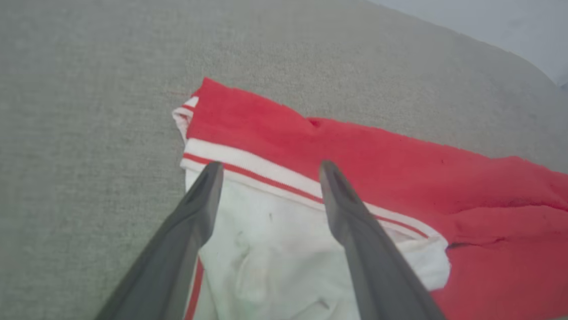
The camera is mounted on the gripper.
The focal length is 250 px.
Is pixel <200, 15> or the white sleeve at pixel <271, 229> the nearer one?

The white sleeve at pixel <271, 229>.

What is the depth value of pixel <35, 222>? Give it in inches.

4.5 inches.

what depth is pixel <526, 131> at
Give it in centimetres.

30.0 centimetres.

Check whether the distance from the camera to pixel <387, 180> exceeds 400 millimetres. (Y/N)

N.

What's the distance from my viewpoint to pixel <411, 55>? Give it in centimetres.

30.3 centimetres.

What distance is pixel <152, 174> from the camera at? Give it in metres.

0.139 metres.

